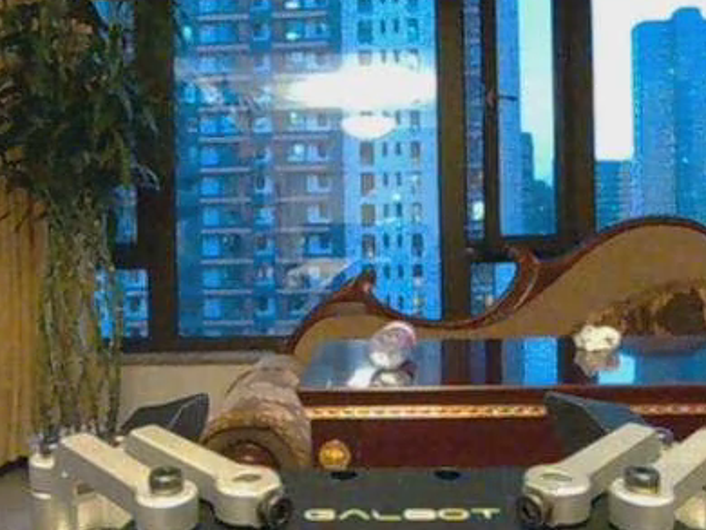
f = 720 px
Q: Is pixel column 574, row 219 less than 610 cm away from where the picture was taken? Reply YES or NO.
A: YES
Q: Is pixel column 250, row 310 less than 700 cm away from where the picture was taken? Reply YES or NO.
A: YES
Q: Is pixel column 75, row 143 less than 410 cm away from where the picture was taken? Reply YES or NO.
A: YES
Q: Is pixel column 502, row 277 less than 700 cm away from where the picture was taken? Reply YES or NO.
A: YES
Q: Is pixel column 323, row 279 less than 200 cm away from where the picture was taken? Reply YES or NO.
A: NO
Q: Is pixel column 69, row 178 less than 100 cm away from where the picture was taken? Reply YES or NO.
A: NO
